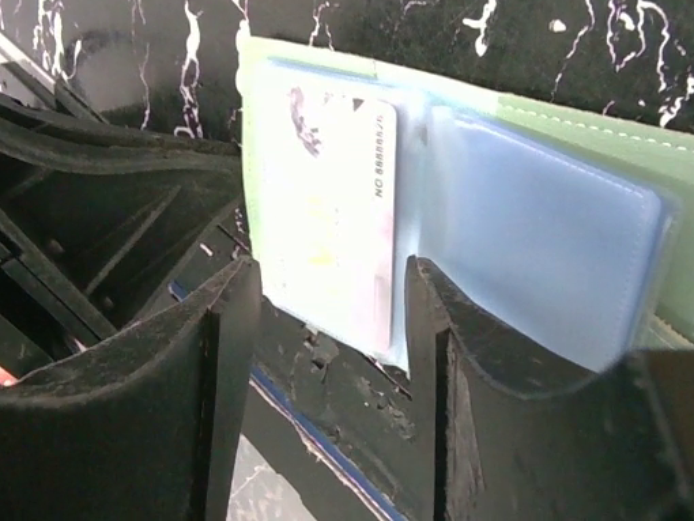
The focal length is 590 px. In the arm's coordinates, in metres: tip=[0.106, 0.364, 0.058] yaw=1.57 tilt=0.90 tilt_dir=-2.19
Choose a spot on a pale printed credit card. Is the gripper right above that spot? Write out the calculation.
Pale printed credit card: at (324, 139)
Going straight down, the gripper lands at: (413, 230)
Offset right in the picture ≈ -0.033 m
Offset up in the picture ≈ 0.021 m
Picture right, in the arm's axes = (cos(yaw), sin(yaw)) = (cos(1.57), sin(1.57)) = (0.001, 1.000)
Picture up, in the arm's axes = (-sin(yaw), cos(yaw)) = (-1.000, 0.001)
Move = offset right · picture right + offset up · picture up = -0.033 · (0.001, 1.000) + 0.021 · (-1.000, 0.001) = (-0.021, -0.033) m
Goal = tip + move = (0.106, 0.364) + (-0.021, -0.033) = (0.085, 0.331) m
Length of the move = √((-0.021)² + (-0.033)²) = 0.039 m
Lined up (within 0.02 m)? 0.039 ≥ 0.02, so no
